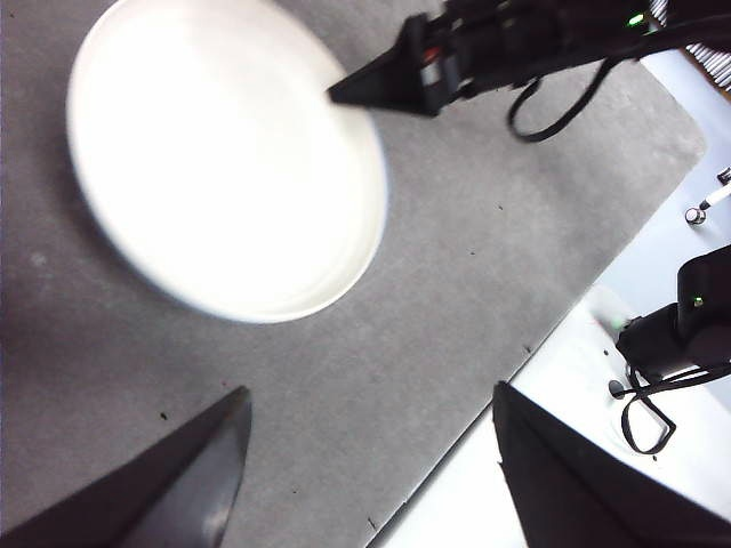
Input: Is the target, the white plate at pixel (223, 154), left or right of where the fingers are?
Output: left
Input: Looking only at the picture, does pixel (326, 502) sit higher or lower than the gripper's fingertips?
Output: lower
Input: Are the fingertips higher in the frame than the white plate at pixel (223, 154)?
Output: no
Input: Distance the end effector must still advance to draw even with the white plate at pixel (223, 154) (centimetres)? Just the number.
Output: 24.0
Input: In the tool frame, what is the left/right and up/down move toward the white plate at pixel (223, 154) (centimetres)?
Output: 9.9 left and 2.6 up
